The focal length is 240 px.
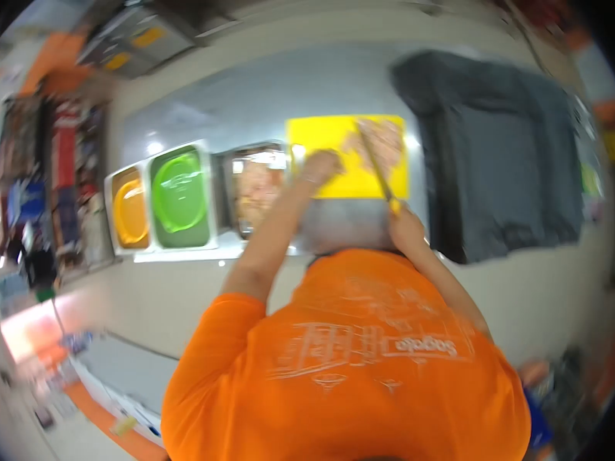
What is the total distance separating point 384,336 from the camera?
0.246m

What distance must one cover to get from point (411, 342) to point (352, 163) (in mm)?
518

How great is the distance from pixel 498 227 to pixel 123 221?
122.6 cm

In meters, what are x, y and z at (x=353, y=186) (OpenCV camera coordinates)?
(0.130, -0.125, 0.648)

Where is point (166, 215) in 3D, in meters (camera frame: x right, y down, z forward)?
(-0.453, -0.050, 0.662)

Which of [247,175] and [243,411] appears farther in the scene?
[247,175]

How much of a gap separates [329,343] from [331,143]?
0.544m

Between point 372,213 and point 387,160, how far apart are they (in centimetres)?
15.9

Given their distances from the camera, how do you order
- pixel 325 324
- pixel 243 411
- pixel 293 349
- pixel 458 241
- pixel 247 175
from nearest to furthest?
pixel 243 411
pixel 293 349
pixel 325 324
pixel 458 241
pixel 247 175

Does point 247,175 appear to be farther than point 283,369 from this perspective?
Yes

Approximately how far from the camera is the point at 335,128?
627 mm

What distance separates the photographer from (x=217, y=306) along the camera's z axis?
344 mm

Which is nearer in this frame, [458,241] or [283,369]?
[283,369]

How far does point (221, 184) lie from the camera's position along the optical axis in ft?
2.374

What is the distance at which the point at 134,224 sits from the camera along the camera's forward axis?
0.690 meters

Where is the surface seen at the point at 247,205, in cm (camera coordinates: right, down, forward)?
(-18.4, -7.6, 70.5)

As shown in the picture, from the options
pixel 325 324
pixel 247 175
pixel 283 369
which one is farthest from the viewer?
pixel 247 175

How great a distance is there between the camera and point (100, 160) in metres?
1.580

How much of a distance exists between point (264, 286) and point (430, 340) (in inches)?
12.55

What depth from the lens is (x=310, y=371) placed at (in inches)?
8.24

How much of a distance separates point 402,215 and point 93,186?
2.680 m

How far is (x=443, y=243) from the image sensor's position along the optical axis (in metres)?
0.592

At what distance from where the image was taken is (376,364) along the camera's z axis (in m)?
0.207
